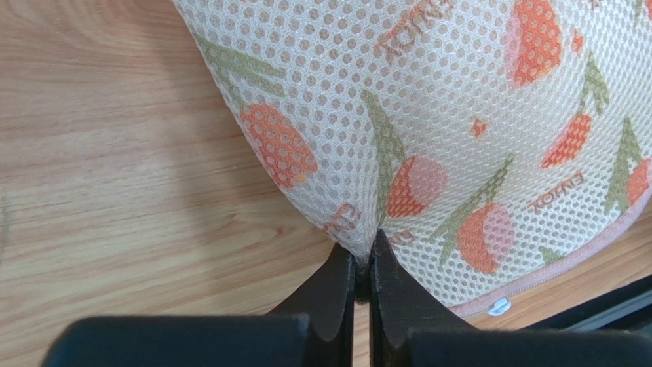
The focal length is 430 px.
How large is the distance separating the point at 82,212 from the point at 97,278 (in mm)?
23

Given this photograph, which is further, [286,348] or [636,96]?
[636,96]

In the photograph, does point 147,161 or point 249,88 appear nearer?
point 249,88

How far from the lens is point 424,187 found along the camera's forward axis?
0.458 ft

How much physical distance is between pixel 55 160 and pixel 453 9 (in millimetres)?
128

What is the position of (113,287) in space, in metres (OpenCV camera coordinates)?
(-0.070, 0.035, 0.148)

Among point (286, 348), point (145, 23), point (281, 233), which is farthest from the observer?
point (281, 233)

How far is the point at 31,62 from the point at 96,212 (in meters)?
0.048

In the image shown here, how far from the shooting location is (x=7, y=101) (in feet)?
0.435

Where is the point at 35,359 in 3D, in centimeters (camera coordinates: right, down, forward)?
(-9.3, 5.7, 14.6)

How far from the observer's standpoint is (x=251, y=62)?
0.114 meters

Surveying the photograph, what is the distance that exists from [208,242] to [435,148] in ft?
0.278

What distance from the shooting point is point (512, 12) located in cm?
12.1

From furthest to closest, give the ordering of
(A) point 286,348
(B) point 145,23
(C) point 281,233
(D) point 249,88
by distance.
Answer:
1. (C) point 281,233
2. (B) point 145,23
3. (D) point 249,88
4. (A) point 286,348

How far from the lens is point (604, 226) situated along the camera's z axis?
6.13 inches

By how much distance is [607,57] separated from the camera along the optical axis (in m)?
0.136

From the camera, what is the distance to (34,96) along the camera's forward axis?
0.440 ft

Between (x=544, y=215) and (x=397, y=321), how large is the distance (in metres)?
0.106

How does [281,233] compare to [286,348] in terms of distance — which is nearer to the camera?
[286,348]

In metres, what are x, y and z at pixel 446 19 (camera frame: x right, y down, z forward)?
(0.034, -0.046, 0.117)

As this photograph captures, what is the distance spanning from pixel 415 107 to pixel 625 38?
0.268 ft

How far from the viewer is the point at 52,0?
0.431ft

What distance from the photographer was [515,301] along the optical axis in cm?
19.4
